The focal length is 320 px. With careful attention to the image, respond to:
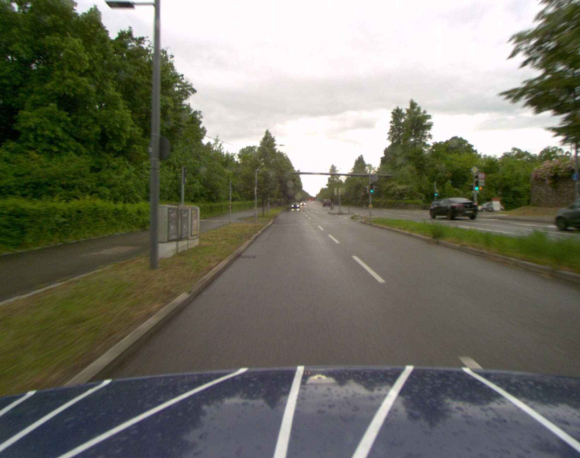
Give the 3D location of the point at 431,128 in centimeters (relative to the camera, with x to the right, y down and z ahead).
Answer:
(2585, -1827, 5623)

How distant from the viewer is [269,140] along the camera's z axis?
34088 mm

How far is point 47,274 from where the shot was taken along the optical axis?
754 centimetres

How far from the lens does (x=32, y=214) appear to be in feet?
33.2

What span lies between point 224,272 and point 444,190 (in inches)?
2118

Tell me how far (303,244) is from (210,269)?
5.60 m

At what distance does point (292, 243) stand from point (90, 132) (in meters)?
14.2

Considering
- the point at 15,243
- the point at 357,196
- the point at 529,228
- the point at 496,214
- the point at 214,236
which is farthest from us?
the point at 357,196

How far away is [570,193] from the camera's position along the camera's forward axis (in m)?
22.8

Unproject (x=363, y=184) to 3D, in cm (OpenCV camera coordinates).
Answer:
(1743, -1058, 7406)

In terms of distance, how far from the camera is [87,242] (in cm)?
1258

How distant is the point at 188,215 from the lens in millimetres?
10239

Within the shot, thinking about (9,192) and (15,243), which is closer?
(15,243)

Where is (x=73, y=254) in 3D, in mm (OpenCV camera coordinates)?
(-6499, 735, 10049)

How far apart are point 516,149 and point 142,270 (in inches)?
3474

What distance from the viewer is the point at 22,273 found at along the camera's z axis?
752 cm

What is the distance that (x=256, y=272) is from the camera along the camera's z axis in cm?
796

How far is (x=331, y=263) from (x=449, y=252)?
404cm

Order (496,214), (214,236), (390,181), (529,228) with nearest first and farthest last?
(214,236)
(529,228)
(496,214)
(390,181)

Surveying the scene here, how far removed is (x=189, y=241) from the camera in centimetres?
1038

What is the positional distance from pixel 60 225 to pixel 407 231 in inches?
544

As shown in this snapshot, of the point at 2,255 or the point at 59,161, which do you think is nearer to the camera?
the point at 2,255

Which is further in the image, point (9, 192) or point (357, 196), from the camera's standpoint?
point (357, 196)
